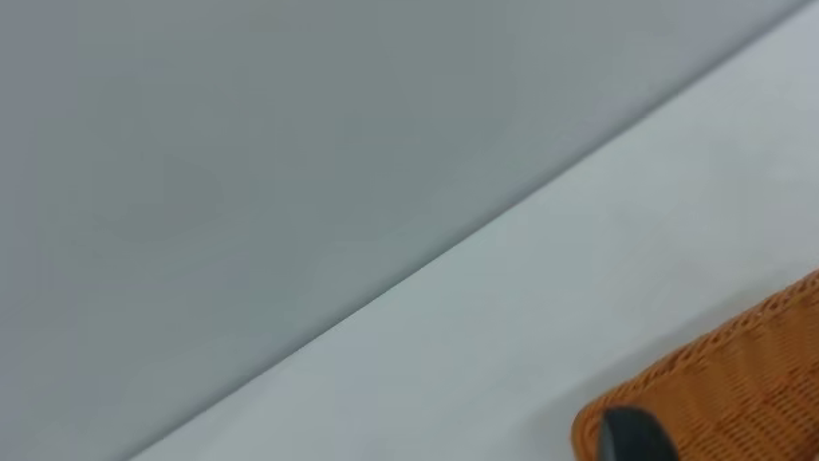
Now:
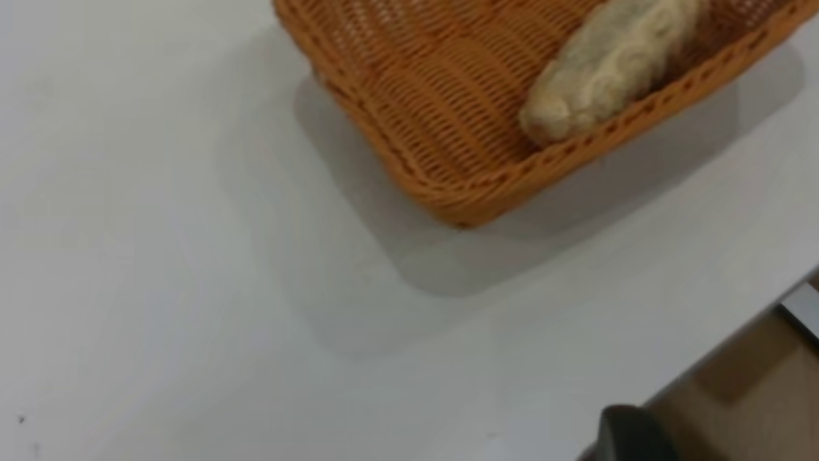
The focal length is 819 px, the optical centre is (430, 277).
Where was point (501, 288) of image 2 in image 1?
out of view
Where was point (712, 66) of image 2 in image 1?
out of view
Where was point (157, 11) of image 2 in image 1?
[457, 380]
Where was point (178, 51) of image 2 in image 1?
[477, 421]
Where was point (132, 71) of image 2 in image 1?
[443, 438]
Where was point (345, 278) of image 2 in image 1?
out of view
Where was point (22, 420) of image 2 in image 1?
out of view
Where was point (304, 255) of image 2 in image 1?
out of view
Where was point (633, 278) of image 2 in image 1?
out of view
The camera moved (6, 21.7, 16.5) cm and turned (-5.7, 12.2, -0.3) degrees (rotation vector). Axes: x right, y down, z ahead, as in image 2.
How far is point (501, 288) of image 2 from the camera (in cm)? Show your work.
Same point in image 1: out of view, so can't triangulate
Depth by eye ≈ 47.8 cm
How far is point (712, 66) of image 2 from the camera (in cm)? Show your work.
Same point in image 1: out of view, so can't triangulate
Depth by eye ≈ 42.6 cm
